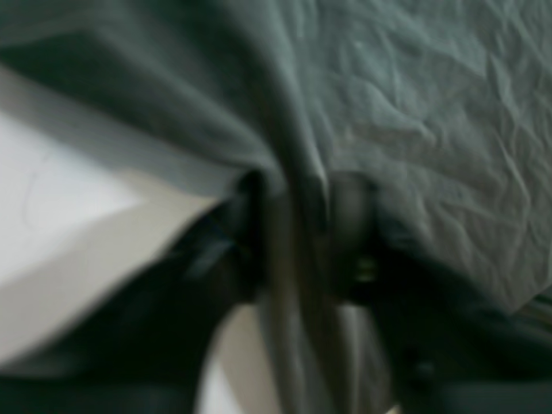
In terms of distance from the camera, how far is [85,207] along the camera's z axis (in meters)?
0.086

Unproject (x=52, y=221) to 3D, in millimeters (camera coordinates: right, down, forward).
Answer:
(-58, 4, 86)

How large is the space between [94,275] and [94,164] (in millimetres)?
30

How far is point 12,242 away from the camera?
8.4 cm

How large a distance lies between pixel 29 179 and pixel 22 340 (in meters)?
0.043

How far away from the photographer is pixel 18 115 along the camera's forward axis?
0.079 metres

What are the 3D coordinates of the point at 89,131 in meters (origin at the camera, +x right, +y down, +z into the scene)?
(-0.048, -0.020, 0.085)

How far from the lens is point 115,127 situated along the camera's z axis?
0.289 ft

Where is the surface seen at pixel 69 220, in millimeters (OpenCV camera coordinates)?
(-54, 4, 87)

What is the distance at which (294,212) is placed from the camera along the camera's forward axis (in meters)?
0.102

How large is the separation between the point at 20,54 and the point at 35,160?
0.080 feet

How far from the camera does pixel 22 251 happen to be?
0.277 ft

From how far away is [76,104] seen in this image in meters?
0.084

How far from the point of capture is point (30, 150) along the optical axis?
0.081 m

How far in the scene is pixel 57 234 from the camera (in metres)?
0.087
